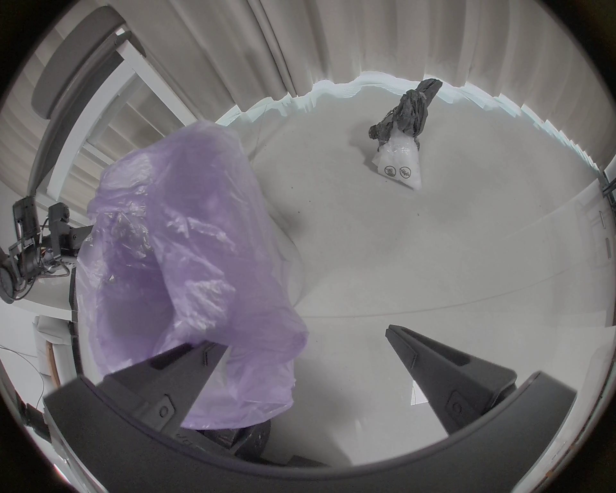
[request] From this vantage point, how far off is the surface at (353, 130) in millimeters? Roughly is fine. Digits only.
[reply] 378
[request] From this vantage point, how far off is the surface at (454, 233) in millimeters? Roughly is fine. Digits only.
[reply] 253
[request] From this vantage point, how far off is the surface at (425, 183) in millimeters? Roughly is fine. Digits only.
[reply] 293
[request] From this vantage point, how far off is the surface at (416, 302) in millimeters? Roughly is fine. Digits only.
[reply] 242
[request] From this vantage point, how far off is the surface at (332, 94) in millimeters? Roughly is fine. Digits only.
[reply] 457
